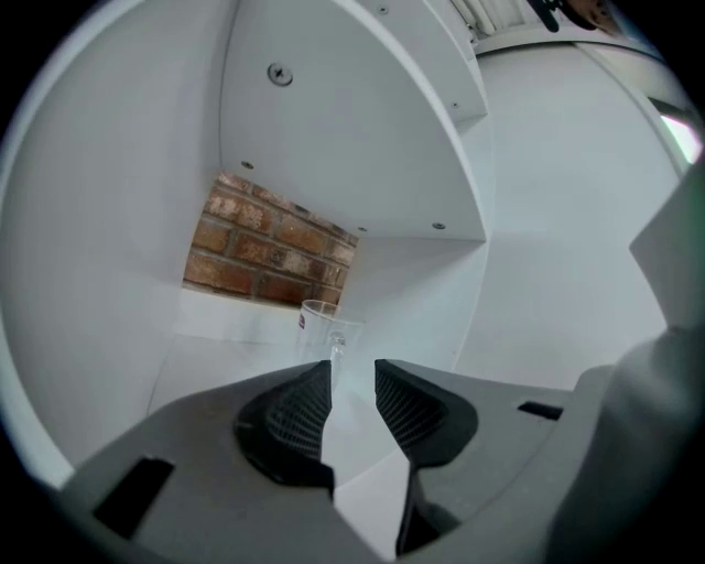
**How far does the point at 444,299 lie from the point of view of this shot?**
18.4 centimetres.

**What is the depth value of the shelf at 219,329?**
20.3 centimetres.

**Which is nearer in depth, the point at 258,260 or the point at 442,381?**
The point at 442,381.

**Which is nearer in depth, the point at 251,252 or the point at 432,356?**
The point at 432,356.

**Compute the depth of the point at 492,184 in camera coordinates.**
16.4 centimetres.

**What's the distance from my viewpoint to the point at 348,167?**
12.3 centimetres.

